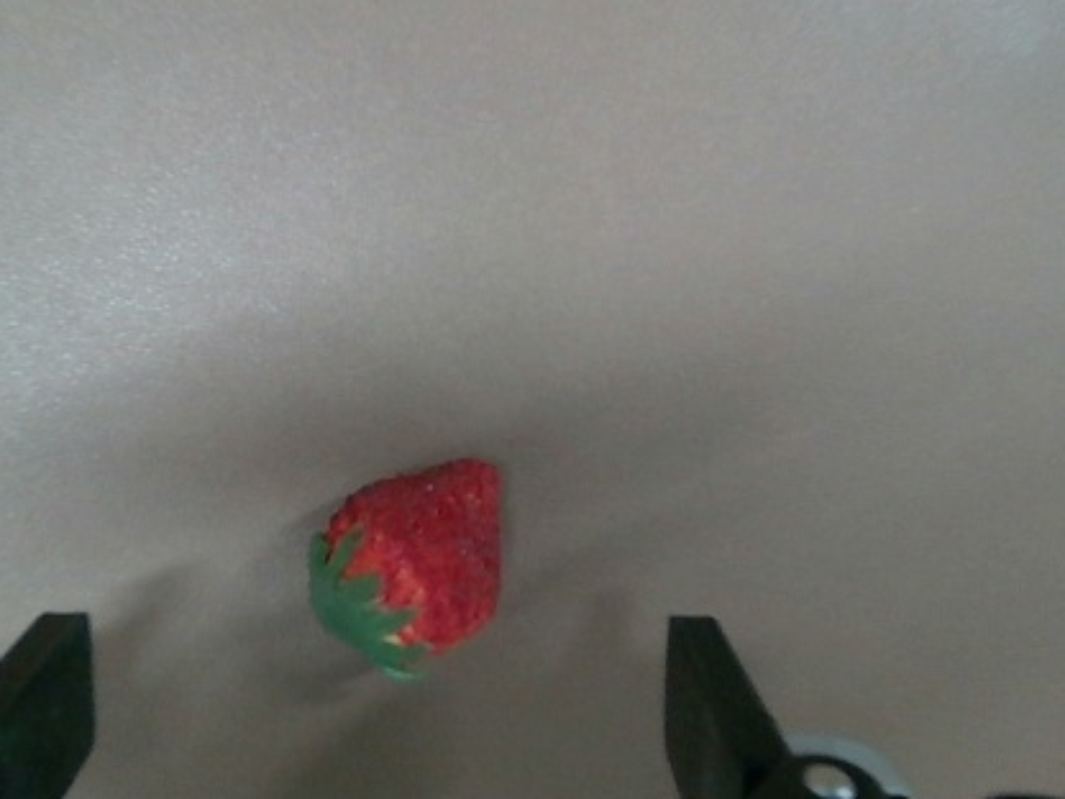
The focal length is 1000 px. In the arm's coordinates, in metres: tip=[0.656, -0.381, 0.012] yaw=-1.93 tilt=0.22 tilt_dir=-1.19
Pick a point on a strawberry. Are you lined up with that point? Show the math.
Strawberry: pixel (410, 554)
Where the gripper would land: (375, 623)
Gap right in the picture ≈ 0.006 m
Gap up in the picture ≈ 0.012 m
Picture right, in the arm's axes = (cos(yaw), sin(yaw)) = (cos(-1.93), sin(-1.93)) = (-0.352, -0.936)
Picture up, in the arm's axes = (-sin(yaw), cos(yaw)) = (0.936, -0.352)
Move = gap right × picture right + gap up × picture up = 0.006 × (-0.352, -0.936) + 0.012 × (0.936, -0.352) = (0.009, -0.010) m
New position = tip + move = (0.656, -0.381) + (0.009, -0.010) = (0.665, -0.391) m
Distance to move = √(0.009² + (-0.010)²) = 0.013 m
Lined up (within 0.02 m)? 0.013 < 0.02, so yes
